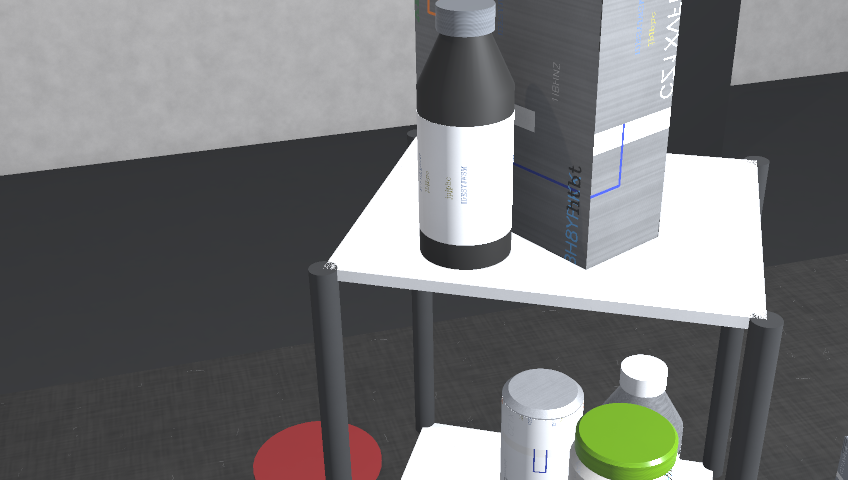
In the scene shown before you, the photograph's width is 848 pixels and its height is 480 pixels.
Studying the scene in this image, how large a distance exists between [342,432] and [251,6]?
8.863 ft

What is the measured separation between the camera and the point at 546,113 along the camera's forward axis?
0.54 m

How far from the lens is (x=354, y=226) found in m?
0.60

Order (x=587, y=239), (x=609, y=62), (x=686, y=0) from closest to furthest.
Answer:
(x=609, y=62) → (x=587, y=239) → (x=686, y=0)

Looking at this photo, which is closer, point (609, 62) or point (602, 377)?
point (609, 62)

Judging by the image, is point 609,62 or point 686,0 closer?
point 609,62

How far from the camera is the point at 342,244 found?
0.58 meters

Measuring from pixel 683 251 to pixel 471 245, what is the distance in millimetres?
120

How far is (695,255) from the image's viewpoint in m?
0.56

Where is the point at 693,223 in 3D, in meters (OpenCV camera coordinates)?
(0.157, -0.010, 0.596)

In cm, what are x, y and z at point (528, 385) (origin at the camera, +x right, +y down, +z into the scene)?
(6.8, 9.5, 66.5)

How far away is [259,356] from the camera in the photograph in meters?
0.95

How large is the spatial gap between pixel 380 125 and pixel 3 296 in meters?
1.38

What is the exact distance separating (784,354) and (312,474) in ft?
1.47

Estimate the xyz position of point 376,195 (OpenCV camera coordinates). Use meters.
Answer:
(-0.030, -0.028, 0.638)

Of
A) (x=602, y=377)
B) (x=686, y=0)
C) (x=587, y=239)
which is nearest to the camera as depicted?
(x=587, y=239)

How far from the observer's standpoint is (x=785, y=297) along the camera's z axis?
3.363 feet

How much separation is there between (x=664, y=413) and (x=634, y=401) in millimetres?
22

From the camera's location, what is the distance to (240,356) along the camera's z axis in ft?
3.12

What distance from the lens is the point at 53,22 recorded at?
298.7cm

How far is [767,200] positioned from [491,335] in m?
2.13

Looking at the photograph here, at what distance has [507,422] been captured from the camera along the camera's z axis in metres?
0.66
